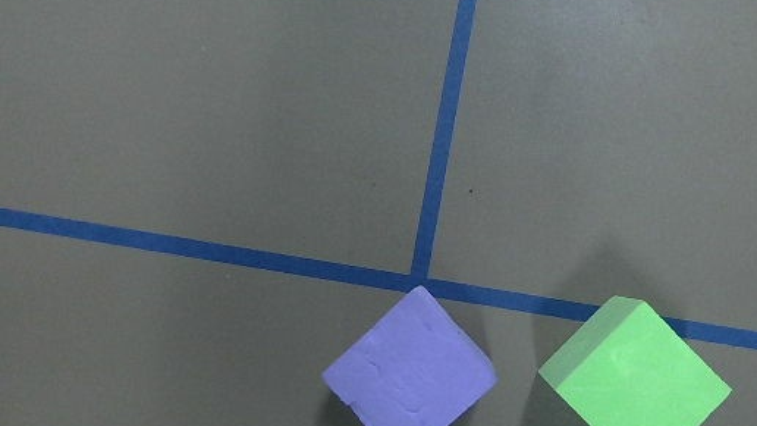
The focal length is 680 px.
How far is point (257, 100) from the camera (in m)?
0.381
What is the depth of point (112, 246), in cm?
37.6
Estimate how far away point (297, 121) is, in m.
0.381
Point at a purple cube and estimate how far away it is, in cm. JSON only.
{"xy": [415, 372], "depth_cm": 31.8}
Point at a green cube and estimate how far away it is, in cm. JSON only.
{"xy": [624, 372], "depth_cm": 31.8}
